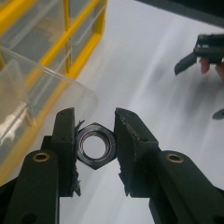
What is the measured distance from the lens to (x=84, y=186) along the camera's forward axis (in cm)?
30.8

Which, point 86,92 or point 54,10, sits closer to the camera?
point 86,92

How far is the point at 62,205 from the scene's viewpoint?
289 millimetres

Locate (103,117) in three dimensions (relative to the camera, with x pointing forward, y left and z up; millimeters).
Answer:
(369, 16, -9)

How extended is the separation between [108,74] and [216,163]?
0.24m

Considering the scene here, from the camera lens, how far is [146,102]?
15.70 inches

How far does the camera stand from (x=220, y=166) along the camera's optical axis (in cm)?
36.5

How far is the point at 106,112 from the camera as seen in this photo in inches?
14.72

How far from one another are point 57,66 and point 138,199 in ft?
0.76

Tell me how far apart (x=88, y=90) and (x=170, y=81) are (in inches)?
12.29

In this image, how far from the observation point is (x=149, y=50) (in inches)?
18.08

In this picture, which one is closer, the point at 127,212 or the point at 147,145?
the point at 147,145

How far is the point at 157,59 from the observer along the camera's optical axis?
0.45 m

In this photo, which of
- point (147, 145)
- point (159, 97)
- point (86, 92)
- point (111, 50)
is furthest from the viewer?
point (111, 50)

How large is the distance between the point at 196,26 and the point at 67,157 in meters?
0.54

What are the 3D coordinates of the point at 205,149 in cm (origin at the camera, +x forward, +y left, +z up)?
(37.4, -15.6, -6.4)

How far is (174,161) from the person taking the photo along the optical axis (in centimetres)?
7.3
